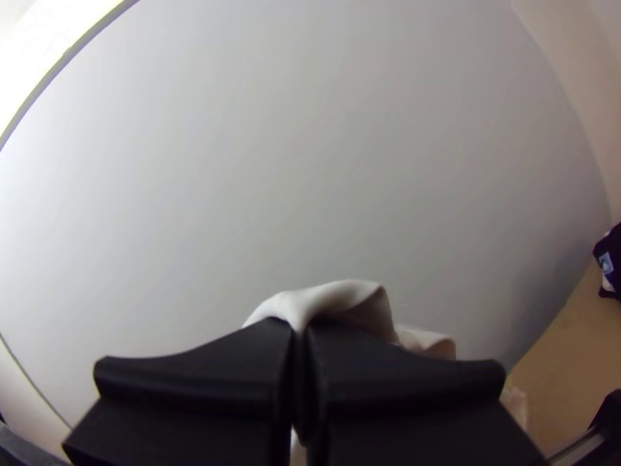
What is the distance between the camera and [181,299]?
21.19 inches

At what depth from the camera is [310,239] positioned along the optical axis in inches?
21.74

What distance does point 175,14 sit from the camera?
0.494 metres

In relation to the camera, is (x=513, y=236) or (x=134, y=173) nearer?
(x=134, y=173)

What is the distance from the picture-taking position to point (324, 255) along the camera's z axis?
1.825ft

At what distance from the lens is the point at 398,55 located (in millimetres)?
544

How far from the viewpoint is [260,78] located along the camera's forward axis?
0.523 meters

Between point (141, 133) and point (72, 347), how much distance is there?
21.49 inches

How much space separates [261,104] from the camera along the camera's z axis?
0.528 metres

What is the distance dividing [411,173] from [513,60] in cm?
51.1

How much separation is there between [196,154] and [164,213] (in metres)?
0.130

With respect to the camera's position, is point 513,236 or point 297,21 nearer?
point 297,21

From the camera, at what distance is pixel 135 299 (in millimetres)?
530

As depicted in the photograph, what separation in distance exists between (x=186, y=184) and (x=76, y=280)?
35.6 cm

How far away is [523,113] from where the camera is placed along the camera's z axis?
58.7cm

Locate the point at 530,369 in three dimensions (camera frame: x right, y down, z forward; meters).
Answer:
(0.482, 0.290, 0.461)

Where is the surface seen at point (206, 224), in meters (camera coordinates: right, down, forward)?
(-0.194, -0.016, 0.534)

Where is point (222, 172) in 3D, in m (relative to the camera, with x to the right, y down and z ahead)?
(-0.164, -0.114, 0.530)

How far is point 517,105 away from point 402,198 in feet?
1.469

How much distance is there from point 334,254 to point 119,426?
0.532 metres

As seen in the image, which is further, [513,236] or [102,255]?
[513,236]
